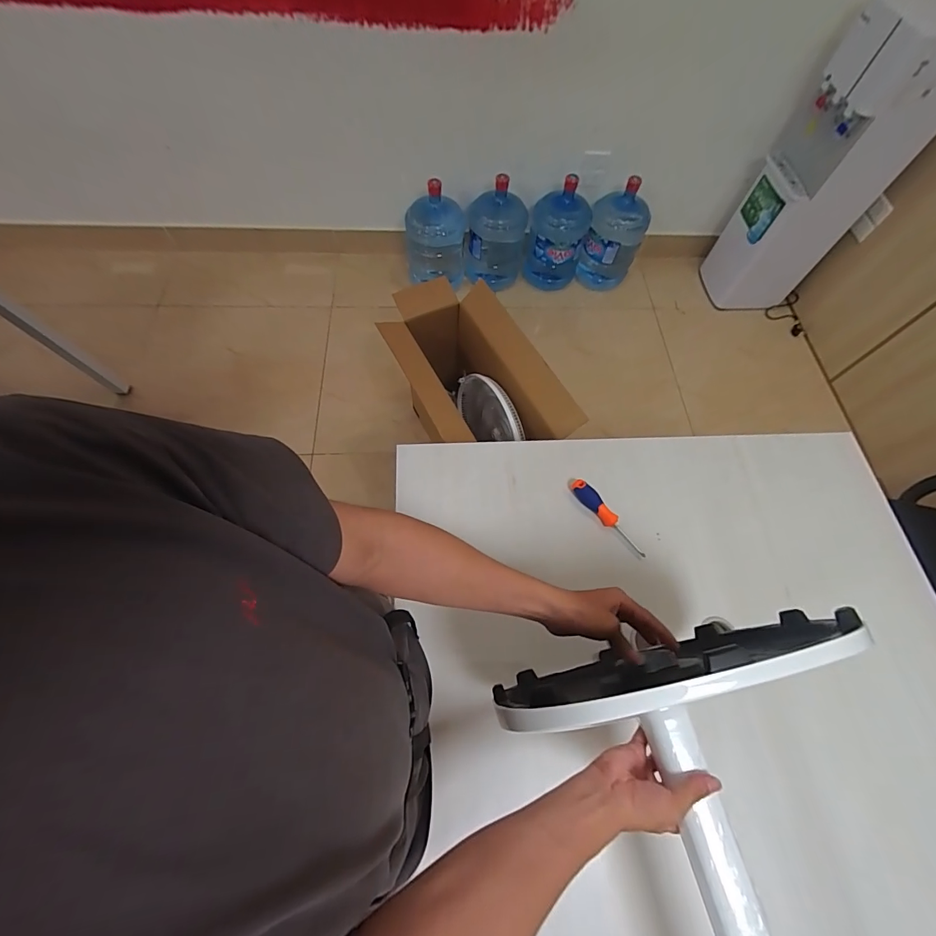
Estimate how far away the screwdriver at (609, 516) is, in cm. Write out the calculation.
Opposite edges: (570, 481), (645, 557)
True size across the view ≈ 20.3 cm
Apparent size = √((645 - 570)² + (557 - 481)²) = 107 px
Focal length ≈ 420 px
Depth = focal length · true size / apparent size = 420 · 20.3 / 107 = 79.7 cm
